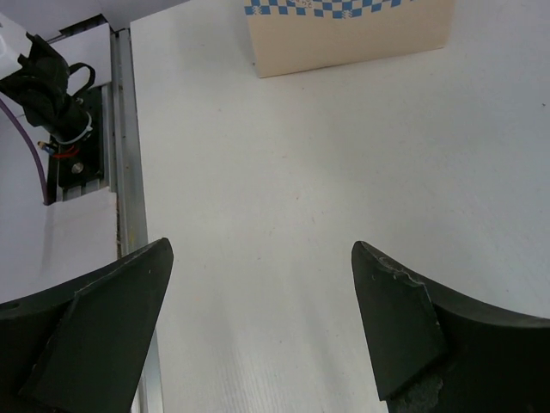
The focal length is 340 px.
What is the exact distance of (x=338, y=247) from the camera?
0.384 metres

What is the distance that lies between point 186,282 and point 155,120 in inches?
11.09

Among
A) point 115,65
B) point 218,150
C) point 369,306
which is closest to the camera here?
point 369,306

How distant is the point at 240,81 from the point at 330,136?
19.0 centimetres

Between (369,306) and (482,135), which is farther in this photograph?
(482,135)

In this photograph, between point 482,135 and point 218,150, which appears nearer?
point 482,135

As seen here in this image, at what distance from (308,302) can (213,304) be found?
0.351 feet

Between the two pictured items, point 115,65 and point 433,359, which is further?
point 115,65

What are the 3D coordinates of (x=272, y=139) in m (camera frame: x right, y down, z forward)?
(-0.003, -0.101, 0.474)

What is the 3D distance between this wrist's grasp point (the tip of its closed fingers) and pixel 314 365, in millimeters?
232

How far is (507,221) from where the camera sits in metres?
0.360

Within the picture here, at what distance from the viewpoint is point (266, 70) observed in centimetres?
52.3

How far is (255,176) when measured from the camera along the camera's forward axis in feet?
1.475

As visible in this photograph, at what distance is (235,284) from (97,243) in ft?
0.676

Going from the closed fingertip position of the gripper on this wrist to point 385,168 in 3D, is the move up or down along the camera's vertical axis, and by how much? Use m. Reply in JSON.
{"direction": "up", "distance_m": 0.071}

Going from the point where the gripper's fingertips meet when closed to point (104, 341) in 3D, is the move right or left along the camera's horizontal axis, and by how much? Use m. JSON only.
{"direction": "left", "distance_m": 0.041}

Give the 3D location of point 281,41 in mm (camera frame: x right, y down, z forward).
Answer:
(9, -242, 477)

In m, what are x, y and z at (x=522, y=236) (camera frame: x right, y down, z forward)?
(0.261, 0.026, 0.350)

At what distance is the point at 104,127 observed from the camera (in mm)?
554

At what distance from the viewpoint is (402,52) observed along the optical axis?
496 millimetres

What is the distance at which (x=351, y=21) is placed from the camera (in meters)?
0.440

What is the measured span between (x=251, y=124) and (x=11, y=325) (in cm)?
45.9

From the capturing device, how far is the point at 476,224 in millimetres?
365

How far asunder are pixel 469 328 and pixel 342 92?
0.475 metres

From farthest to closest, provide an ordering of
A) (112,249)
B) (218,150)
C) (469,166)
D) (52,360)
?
(218,150) → (112,249) → (469,166) → (52,360)

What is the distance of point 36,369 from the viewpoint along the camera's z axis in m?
0.067

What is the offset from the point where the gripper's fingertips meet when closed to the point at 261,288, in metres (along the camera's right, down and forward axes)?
(-0.009, 0.070, 0.229)
